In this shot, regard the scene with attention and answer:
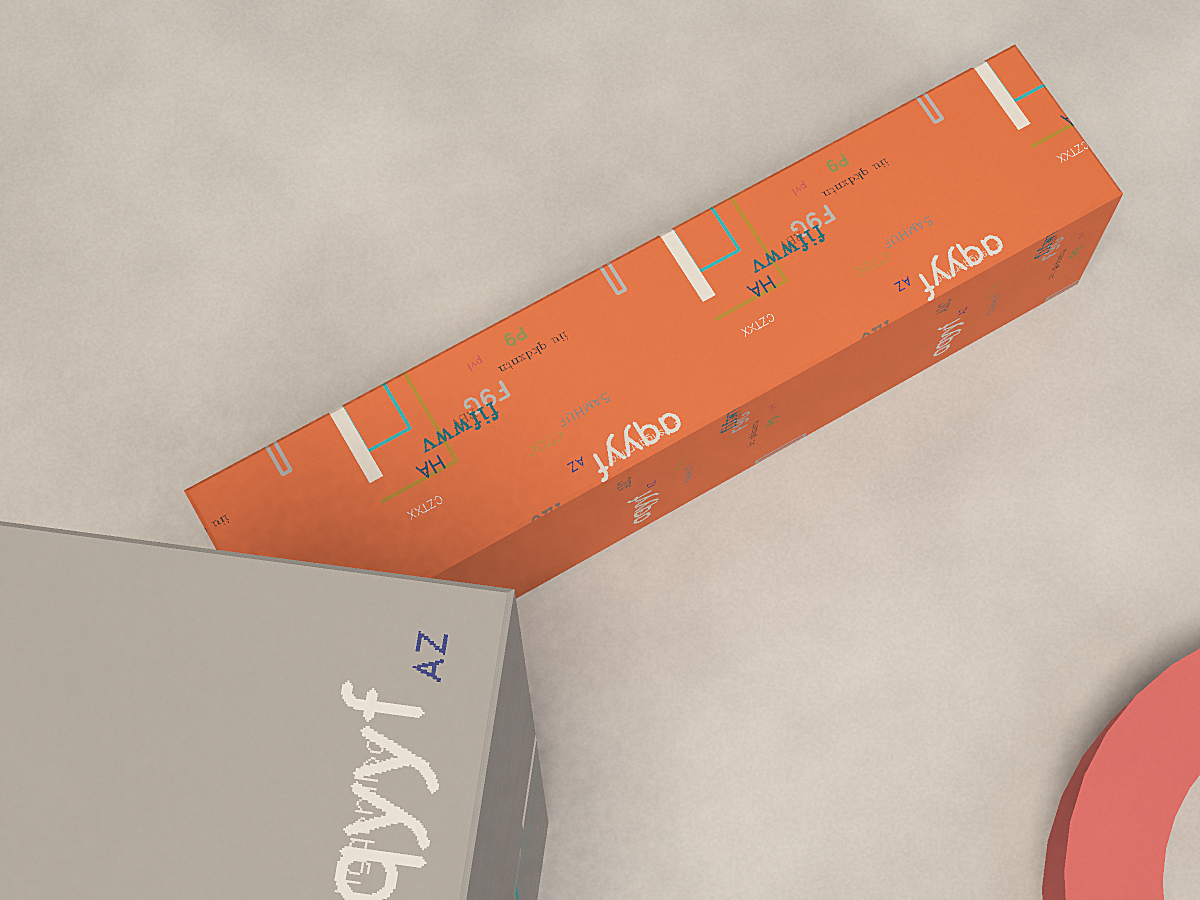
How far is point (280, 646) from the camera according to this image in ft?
0.957

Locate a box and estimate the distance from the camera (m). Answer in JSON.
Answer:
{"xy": [690, 349], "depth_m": 0.452}

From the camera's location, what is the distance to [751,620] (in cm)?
48.5

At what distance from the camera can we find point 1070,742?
47.6 cm

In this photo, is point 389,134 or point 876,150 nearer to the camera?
point 876,150

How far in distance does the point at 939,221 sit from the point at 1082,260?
4.9cm

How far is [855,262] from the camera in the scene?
18.05 inches

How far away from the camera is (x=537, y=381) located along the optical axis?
450 millimetres

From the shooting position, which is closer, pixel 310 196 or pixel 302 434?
pixel 302 434

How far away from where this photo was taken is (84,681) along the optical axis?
0.952 ft

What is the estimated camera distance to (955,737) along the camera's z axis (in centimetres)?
47.6

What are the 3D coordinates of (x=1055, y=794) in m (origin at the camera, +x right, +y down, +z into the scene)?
(0.096, 0.073, 0.472)

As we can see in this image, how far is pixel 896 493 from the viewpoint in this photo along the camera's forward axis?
0.494 meters

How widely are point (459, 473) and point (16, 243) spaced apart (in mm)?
137

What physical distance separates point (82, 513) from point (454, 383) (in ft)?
0.323

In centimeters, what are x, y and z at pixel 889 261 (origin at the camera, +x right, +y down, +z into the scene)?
(5.9, -3.9, 45.9)

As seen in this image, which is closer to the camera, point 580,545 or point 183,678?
point 183,678
